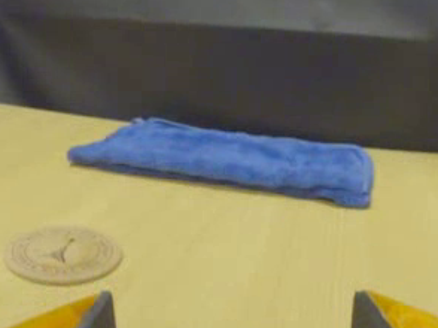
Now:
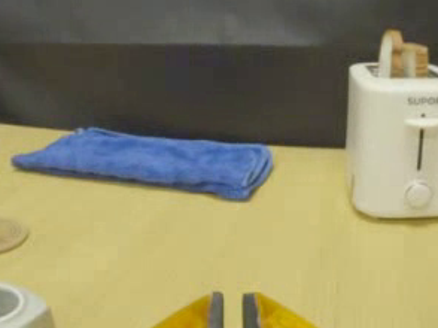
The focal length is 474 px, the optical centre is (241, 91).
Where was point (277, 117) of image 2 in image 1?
[366, 115]
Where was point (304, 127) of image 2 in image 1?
[396, 128]
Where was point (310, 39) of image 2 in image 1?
[415, 32]
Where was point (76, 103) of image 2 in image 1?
[126, 89]
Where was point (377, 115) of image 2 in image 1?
out of view
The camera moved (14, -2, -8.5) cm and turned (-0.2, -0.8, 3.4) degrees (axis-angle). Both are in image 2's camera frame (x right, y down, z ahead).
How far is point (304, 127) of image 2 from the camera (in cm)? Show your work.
Match in image 1: (396, 128)
Lens distortion: too large to triangulate
Depth: about 74.5 cm
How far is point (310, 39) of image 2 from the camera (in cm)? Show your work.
Match in image 1: (415, 32)
Lens distortion: too large to triangulate
Depth: about 70.2 cm
